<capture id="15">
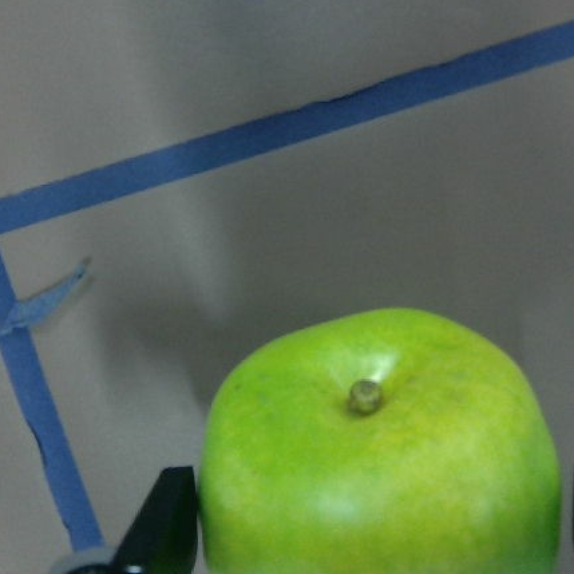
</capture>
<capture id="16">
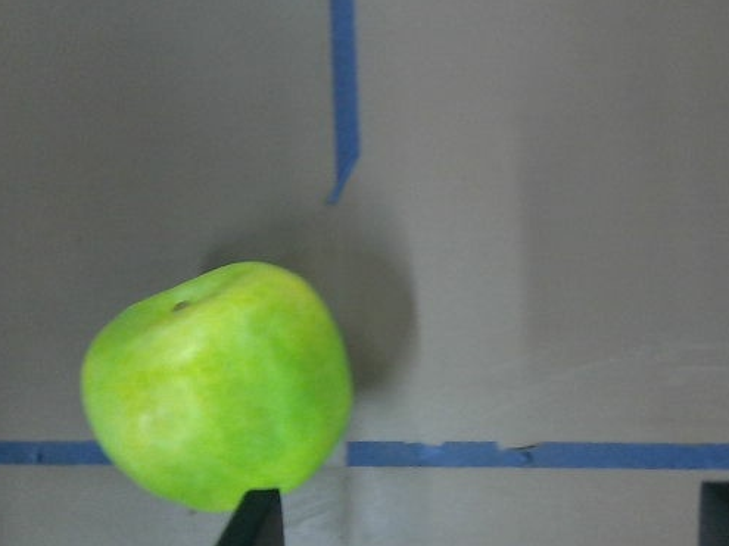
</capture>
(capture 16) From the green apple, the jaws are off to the right as seen in the photo.
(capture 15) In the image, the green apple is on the right.
